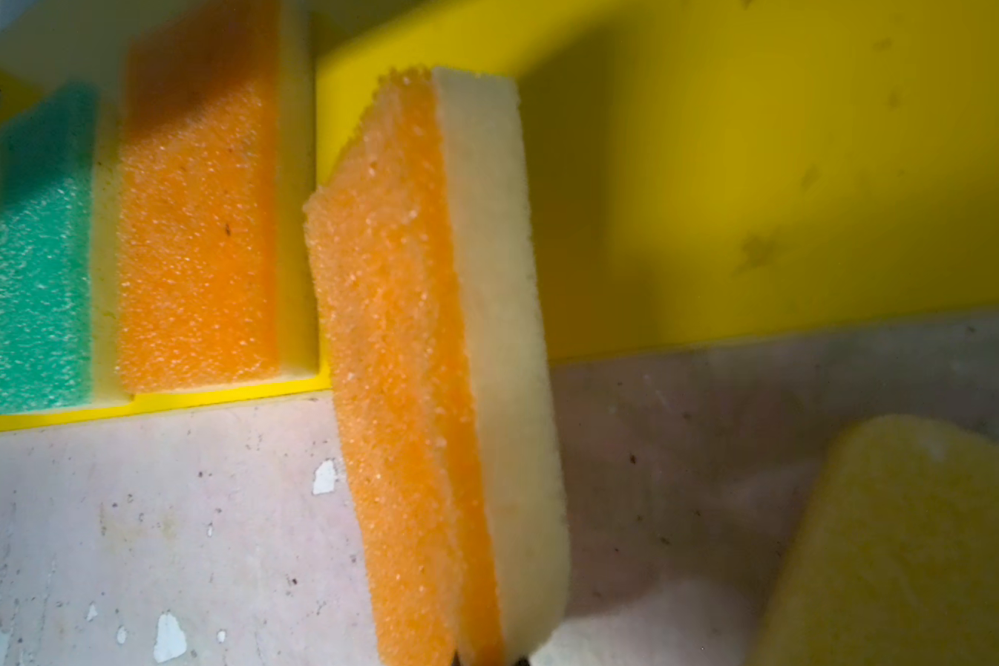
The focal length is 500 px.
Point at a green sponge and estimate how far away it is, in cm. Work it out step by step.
Pixel: (49, 368)
Endpoints: (39, 104), (52, 409)
Apparent span = √((52 − 39)² + (409 − 104)²) = 305 px
Physical span ≈ 11.3 cm
Distance from the camera = focal length × physical span ÷ apparent span = 500 × 11.3 ÷ 305 = 18.5 cm
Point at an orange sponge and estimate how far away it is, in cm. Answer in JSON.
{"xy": [420, 217], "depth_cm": 7.5}
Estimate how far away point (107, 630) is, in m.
0.22
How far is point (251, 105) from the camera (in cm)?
14.3
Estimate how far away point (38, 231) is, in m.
0.20
